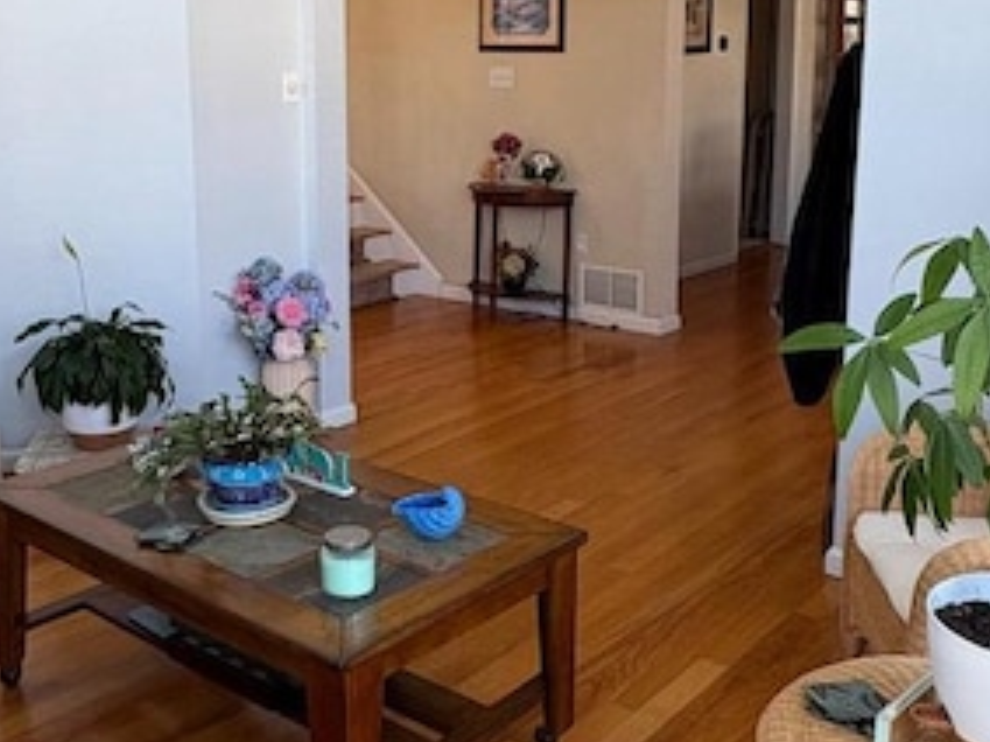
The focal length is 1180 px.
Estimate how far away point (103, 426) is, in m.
4.098
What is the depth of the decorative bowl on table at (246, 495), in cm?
247.1
